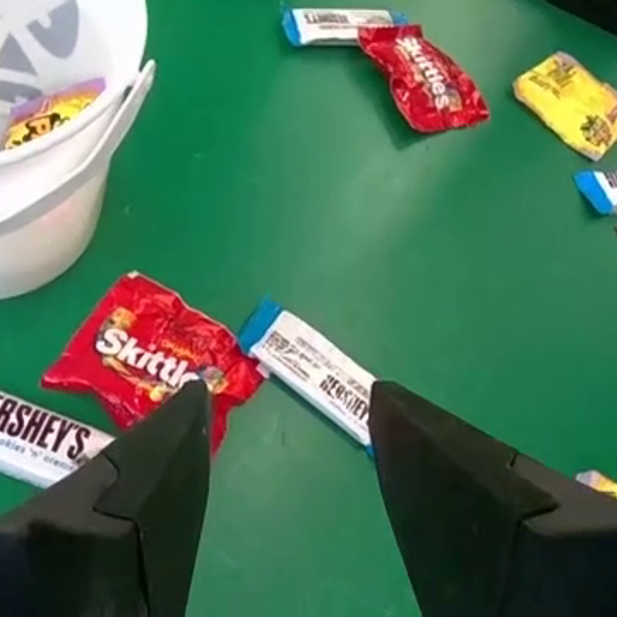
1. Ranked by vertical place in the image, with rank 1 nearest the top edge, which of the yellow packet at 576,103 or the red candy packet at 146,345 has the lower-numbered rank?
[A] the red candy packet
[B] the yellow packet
B
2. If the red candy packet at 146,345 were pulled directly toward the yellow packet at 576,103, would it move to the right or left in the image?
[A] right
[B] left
A
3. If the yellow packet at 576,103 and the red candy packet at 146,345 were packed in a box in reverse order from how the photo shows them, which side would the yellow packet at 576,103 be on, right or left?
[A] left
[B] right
A
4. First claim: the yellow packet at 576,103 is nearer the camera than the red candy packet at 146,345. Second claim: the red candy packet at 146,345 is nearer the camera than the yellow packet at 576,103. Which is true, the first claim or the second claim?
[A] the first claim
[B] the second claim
B
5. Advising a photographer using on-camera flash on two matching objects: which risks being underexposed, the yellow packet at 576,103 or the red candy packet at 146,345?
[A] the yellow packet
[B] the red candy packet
A
